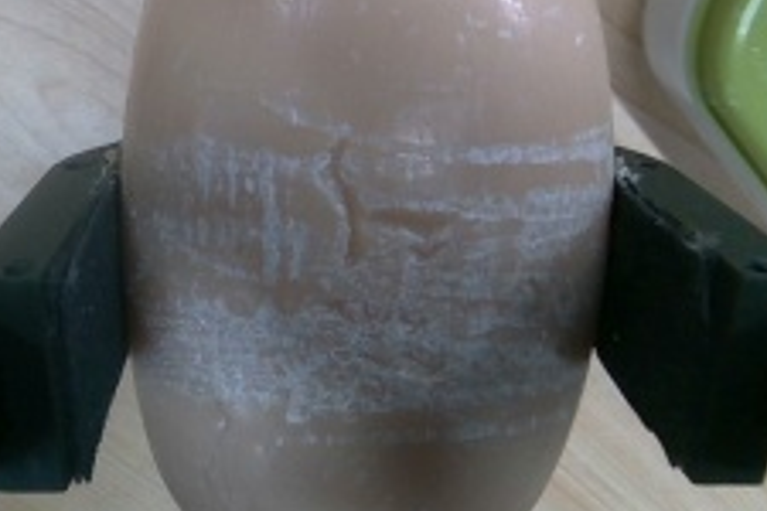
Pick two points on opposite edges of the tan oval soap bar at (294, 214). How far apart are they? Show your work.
Actual size ≈ 5.3 cm
Endpoints: (127, 214), (605, 214)
Apparent size = 605 - 127 = 478 px
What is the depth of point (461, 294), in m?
0.08
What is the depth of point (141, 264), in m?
0.08
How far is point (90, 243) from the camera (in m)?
0.08
